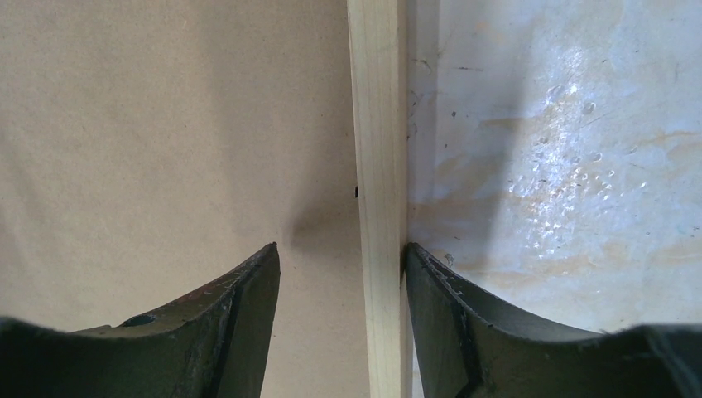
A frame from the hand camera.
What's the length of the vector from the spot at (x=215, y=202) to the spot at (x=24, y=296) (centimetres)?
My estimate is 20.8 centimetres.
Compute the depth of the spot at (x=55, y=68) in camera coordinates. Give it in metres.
0.156 metres from the camera.
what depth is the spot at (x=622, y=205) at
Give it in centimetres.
It's 11.9 centimetres away.
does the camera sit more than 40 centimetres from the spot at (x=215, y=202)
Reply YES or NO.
NO
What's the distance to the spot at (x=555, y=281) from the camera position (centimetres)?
13.7 centimetres from the camera.
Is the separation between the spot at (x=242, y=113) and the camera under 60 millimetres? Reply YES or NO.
NO
